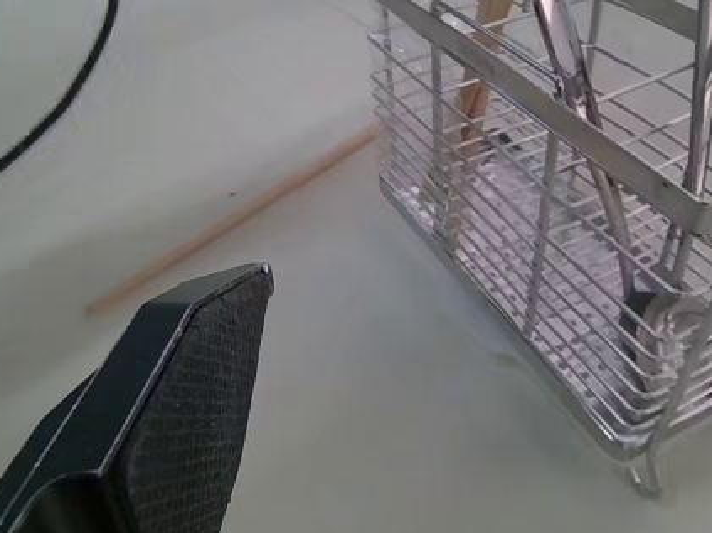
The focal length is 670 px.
Farther one, the spot at (x=379, y=227) or the spot at (x=345, y=145)? -> the spot at (x=345, y=145)
What's the depth to the spot at (x=174, y=358) in cm? -> 7.1 cm
How far away does the spot at (x=554, y=34) sit from the point where this was shot in cm? -> 21.0 cm
